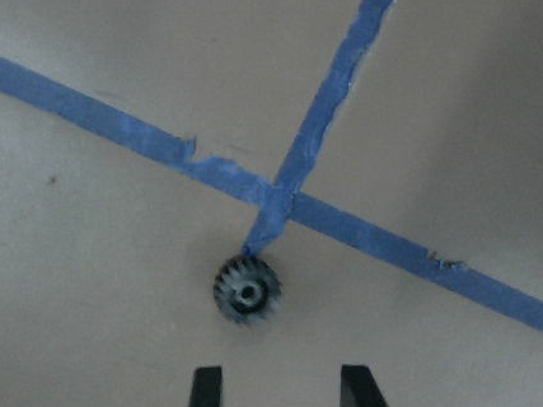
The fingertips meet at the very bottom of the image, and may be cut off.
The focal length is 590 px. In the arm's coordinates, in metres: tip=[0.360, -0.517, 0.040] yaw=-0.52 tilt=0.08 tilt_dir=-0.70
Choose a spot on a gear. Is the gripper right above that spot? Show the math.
Gear: pixel (248, 285)
Spot straight below the gripper: (261, 338)
Gap right in the image ~ -0.004 m
Gap up in the image ~ 0.022 m
Image right, in the arm's axes = (cos(yaw), sin(yaw)) = (cos(-0.52), sin(-0.52)) = (0.868, -0.497)
Image up, in the arm's axes = (-sin(yaw), cos(yaw)) = (0.497, 0.868)
Move = gap right * image right + gap up * image up = -0.004 * (0.868, -0.497) + 0.022 * (0.497, 0.868) = (0.007, 0.021) m
Target = tip + move = (0.360, -0.517) + (0.007, 0.021) = (0.367, -0.496) m
Distance to move = sqrt(0.007**2 + 0.021**2) = 0.022 m
Lined up (within 0.02 m)? 0.022 >= 0.02, so no
